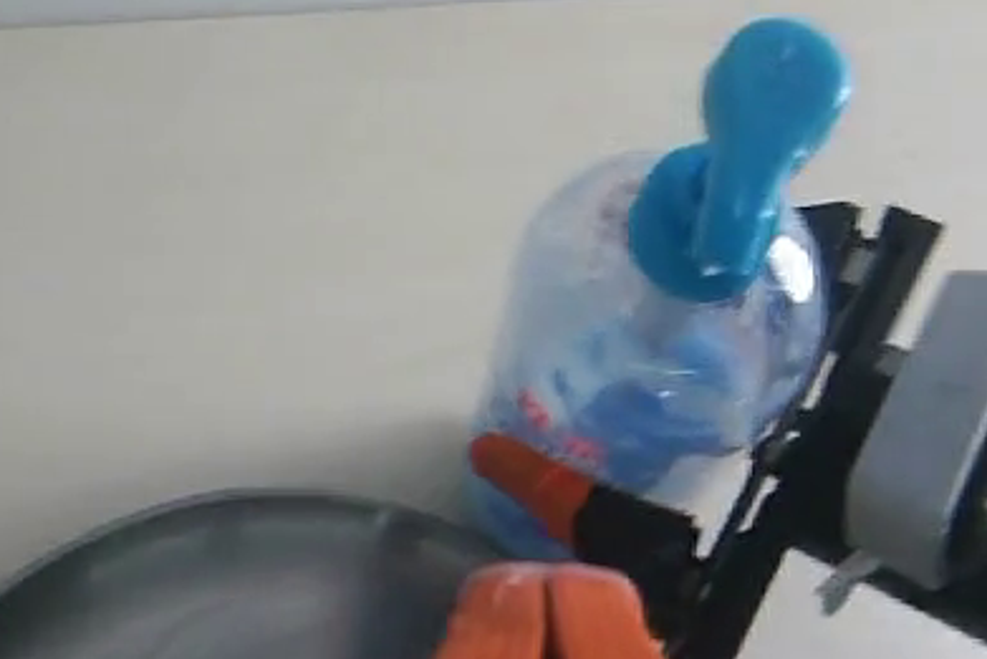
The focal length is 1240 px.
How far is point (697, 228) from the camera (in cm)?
27.8
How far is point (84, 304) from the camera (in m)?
0.464
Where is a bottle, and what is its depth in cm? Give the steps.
Pixel: (667, 301)
Endpoints: (556, 196), (825, 300)
Apparent size = √((825 - 556)² + (300 - 196)²) = 288 px
True size ≈ 7.6 cm
Depth = focal length × true size / apparent size = 1240 × 7.6 / 288 = 32.7 cm
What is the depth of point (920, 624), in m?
0.515
